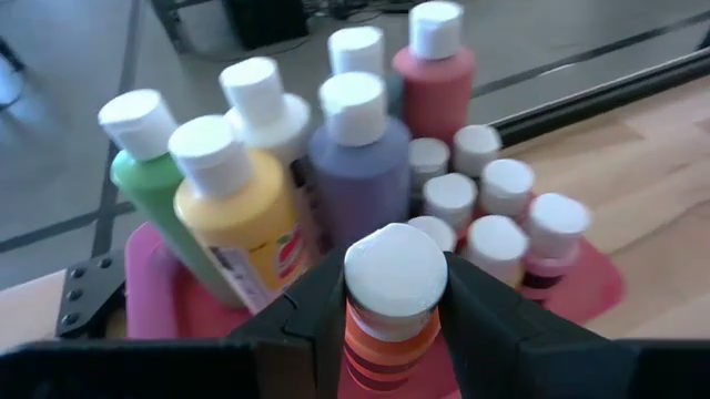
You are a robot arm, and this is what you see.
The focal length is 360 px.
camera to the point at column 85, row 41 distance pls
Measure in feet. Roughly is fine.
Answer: about 9 ft
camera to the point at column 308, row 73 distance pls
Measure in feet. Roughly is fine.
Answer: about 7 ft
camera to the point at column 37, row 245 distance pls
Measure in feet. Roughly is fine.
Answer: about 5 ft
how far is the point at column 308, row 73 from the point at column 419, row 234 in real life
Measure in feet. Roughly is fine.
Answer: about 7 ft
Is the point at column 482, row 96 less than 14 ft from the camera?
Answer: yes
